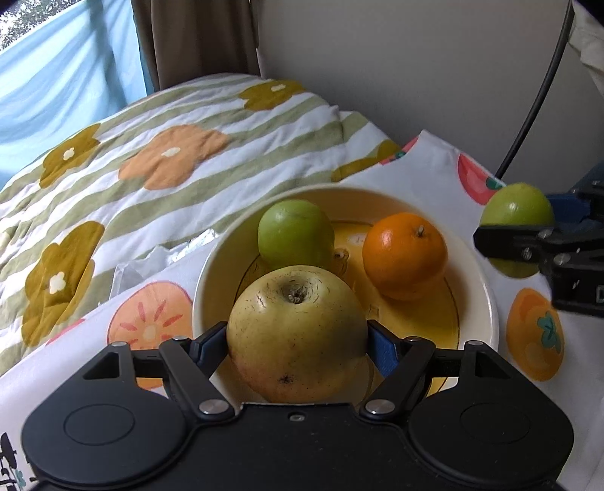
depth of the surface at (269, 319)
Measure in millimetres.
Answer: The distance between the lens and the surface at (269, 319) is 111 mm.
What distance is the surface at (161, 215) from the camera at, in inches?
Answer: From the lens, the surface at (161, 215) is about 19.6 in away.
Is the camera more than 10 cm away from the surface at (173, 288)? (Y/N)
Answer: Y
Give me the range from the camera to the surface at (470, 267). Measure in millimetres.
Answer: Looking through the camera, the surface at (470, 267) is about 181 mm away.
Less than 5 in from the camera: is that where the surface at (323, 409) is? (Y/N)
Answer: Y
